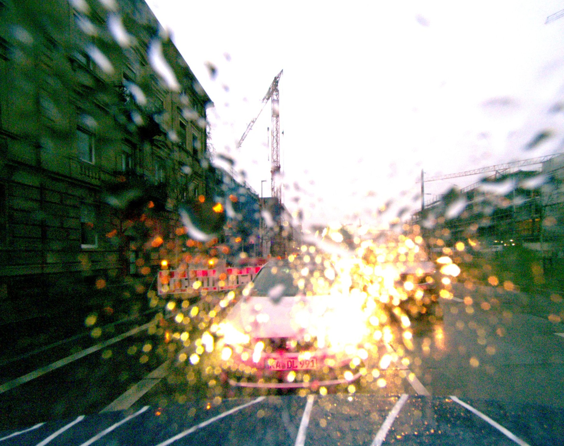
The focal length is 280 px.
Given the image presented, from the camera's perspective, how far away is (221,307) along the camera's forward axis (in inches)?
434

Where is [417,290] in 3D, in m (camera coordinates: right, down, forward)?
(3.69, 1.81, 6.88)

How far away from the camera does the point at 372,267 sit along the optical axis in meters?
8.42

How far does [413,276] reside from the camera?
273 inches

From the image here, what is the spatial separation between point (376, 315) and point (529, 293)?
5.73 meters

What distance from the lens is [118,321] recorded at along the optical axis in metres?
7.45

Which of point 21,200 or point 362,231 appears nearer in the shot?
point 21,200

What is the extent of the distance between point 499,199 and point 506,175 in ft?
18.5

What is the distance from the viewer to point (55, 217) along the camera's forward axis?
1108 cm

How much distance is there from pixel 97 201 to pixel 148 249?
421cm

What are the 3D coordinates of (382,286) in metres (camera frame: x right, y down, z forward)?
(2.83, 1.79, 7.26)

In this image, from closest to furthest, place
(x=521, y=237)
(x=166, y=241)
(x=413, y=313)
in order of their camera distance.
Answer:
(x=413, y=313)
(x=166, y=241)
(x=521, y=237)

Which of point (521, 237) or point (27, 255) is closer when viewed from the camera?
point (27, 255)

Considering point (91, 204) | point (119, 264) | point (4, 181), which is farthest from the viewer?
point (119, 264)

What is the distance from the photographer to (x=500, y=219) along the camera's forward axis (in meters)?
64.4

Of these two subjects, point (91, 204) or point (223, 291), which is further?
point (91, 204)

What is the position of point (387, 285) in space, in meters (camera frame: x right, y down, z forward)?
(2.94, 1.73, 7.17)

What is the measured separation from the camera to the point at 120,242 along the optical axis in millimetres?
15376

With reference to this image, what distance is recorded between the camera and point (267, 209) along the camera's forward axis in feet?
200

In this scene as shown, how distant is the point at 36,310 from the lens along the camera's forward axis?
843 centimetres

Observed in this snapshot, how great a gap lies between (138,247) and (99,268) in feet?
12.5

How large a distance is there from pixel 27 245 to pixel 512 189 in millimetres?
80920

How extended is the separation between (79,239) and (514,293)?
650 inches
